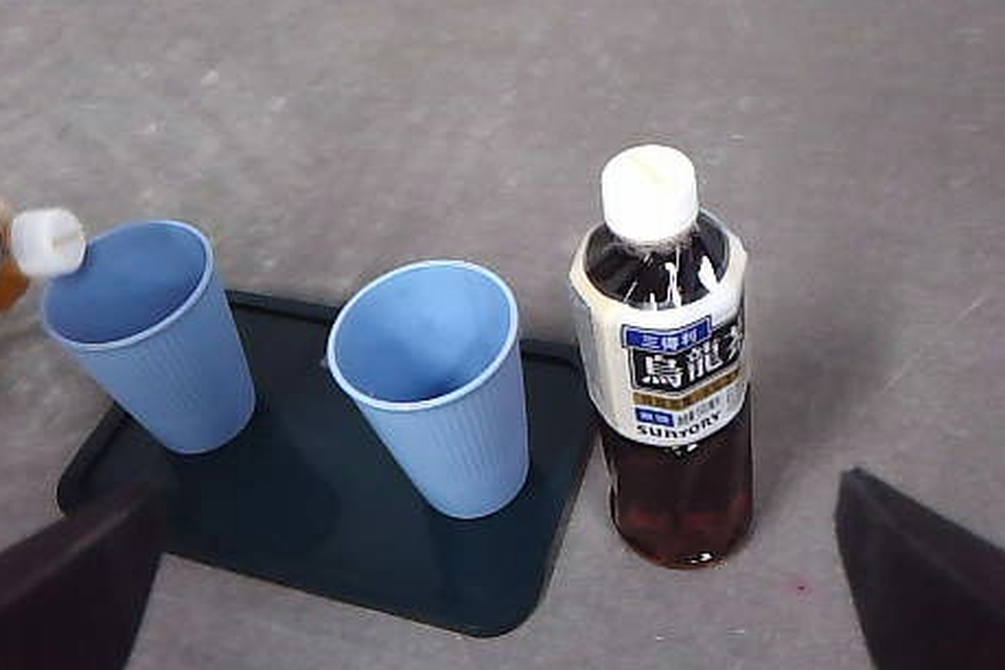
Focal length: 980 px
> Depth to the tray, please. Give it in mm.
Roughly 495 millimetres
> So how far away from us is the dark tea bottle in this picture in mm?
Roughly 324 millimetres
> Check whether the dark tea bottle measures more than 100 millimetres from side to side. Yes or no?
No
